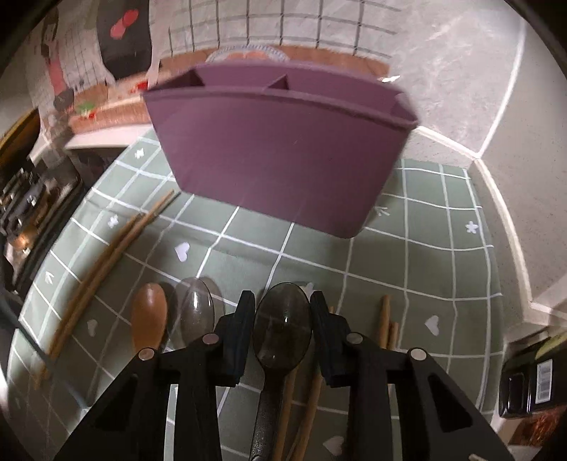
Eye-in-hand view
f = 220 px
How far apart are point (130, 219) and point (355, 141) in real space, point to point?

20.2 cm

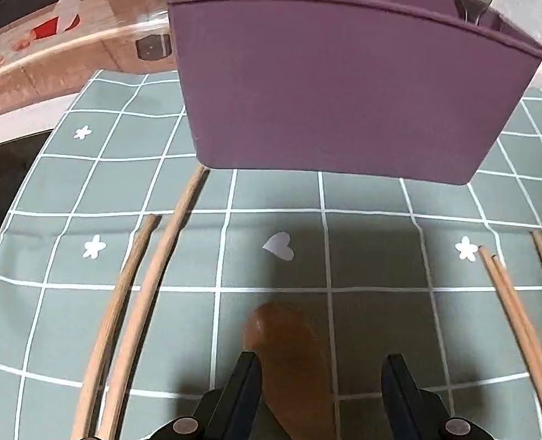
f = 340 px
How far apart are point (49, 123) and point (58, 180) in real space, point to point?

10.5 cm

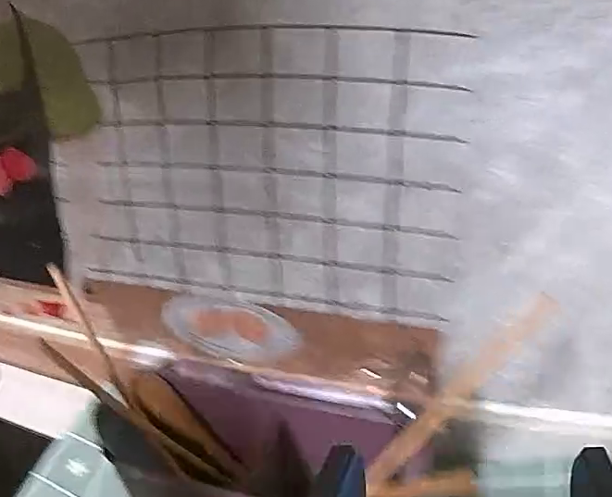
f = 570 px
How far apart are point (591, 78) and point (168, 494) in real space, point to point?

32.7 cm

